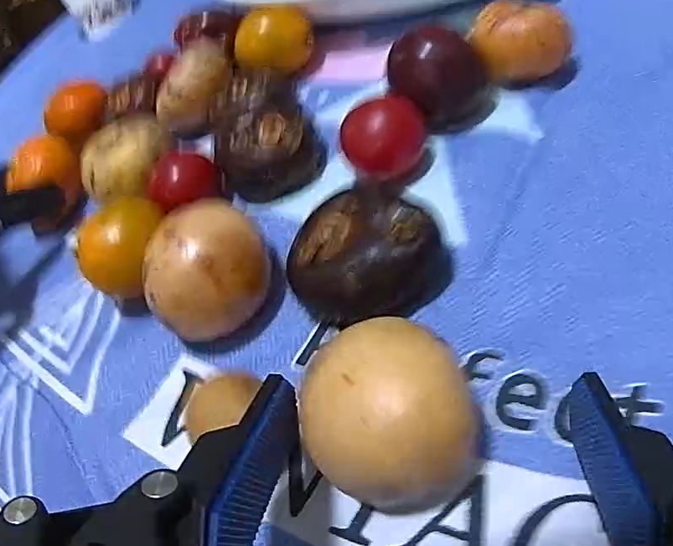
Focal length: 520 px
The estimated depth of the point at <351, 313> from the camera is 143 mm.
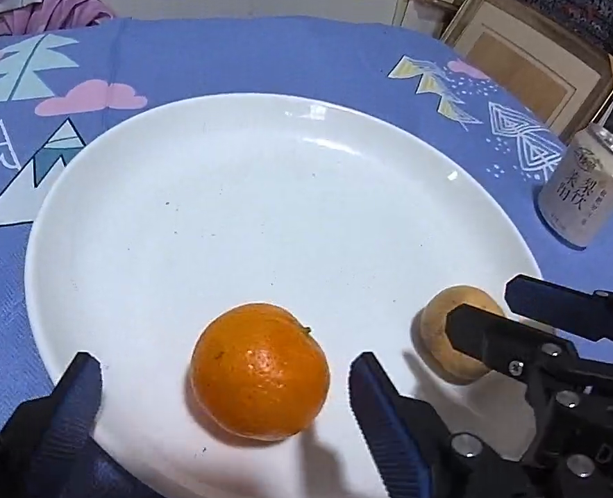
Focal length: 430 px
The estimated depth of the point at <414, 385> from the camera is 183 mm.
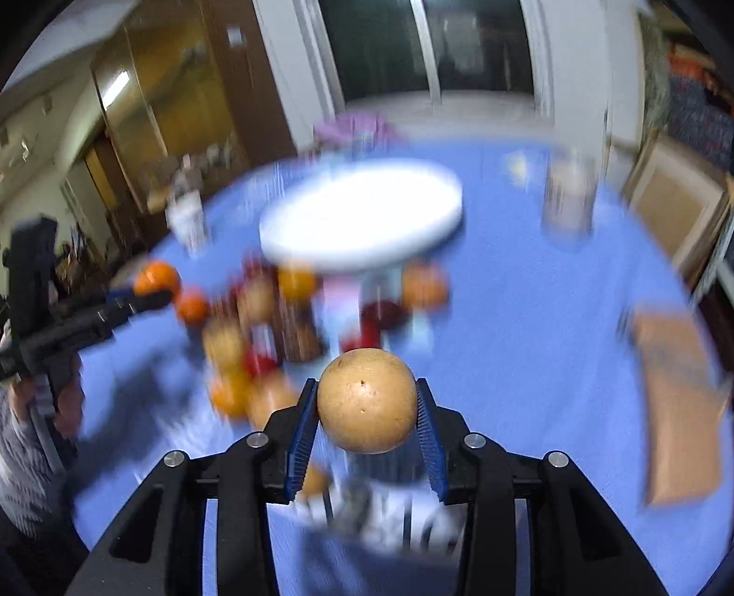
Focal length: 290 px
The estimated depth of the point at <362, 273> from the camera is 297 mm.
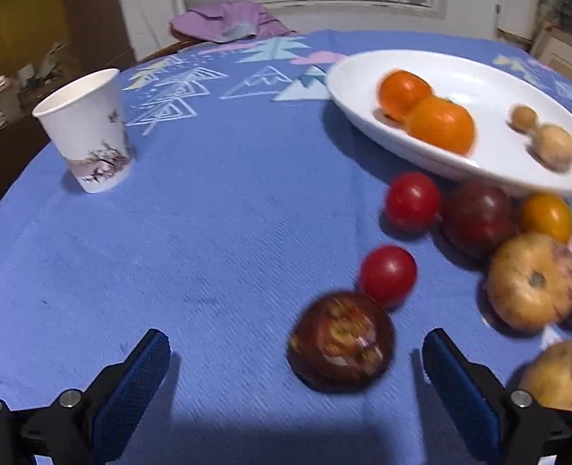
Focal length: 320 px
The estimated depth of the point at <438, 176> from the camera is 191 mm.
